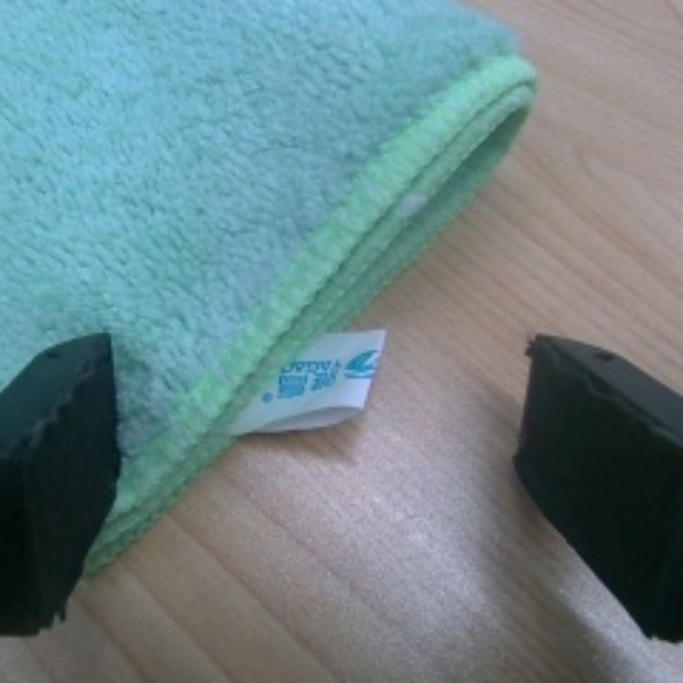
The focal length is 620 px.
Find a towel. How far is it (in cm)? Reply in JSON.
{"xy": [155, 172], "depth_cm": 10.9}
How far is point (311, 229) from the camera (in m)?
0.091
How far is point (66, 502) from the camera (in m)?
0.071
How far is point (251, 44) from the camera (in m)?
0.091
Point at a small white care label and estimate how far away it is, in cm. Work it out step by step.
Location: (314, 394)
Edge pixels: (266, 432), (383, 341)
Apparent size = sqrt((383 - 266)^2 + (432 - 341)^2) = 148 px
True size: about 2.5 cm
Depth = focal length * true size / apparent size = 620 * 2.5 / 148 = 10.5 cm
